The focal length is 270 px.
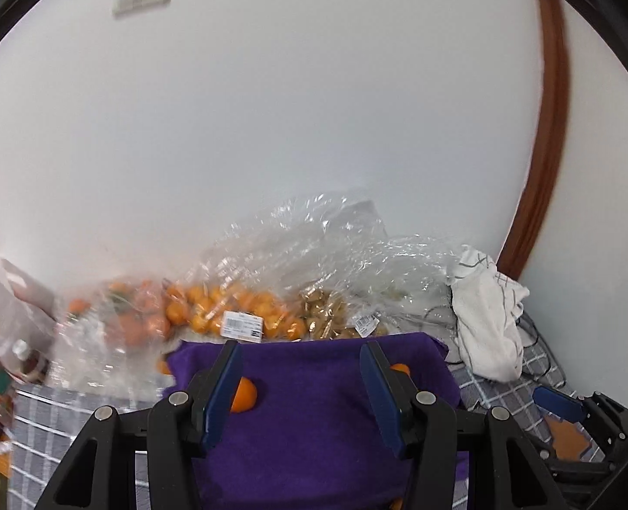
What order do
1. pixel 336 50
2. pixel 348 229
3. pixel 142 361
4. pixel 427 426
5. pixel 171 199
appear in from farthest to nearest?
pixel 348 229
pixel 171 199
pixel 336 50
pixel 142 361
pixel 427 426

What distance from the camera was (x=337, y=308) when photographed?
1.243 feet

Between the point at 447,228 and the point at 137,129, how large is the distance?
0.567 meters

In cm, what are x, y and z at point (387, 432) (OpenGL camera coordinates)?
(2.4, -5.4, -6.7)

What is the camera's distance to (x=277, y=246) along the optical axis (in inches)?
15.27

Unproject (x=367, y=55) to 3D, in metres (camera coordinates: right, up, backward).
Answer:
(0.079, 0.288, -0.300)

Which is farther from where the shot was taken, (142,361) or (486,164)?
(486,164)

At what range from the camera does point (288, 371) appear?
311mm

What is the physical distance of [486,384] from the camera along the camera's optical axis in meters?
0.316

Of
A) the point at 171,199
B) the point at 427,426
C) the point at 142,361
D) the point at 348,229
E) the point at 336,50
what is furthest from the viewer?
the point at 348,229

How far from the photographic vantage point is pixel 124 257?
1.183ft

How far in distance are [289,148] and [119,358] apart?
35.7 cm

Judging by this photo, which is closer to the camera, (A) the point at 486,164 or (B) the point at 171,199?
(B) the point at 171,199

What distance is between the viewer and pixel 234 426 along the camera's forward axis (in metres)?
0.240

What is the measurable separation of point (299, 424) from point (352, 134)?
1.274ft

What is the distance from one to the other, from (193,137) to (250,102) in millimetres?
89

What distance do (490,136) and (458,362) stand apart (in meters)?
0.427

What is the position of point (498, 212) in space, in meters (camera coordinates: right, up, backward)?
(0.429, 0.109, -0.507)

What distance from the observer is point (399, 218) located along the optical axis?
17.91 inches

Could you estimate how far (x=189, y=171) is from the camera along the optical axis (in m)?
0.331

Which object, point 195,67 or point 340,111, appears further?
point 340,111

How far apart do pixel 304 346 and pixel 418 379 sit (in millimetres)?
167

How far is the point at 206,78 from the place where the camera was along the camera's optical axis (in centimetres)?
27.2
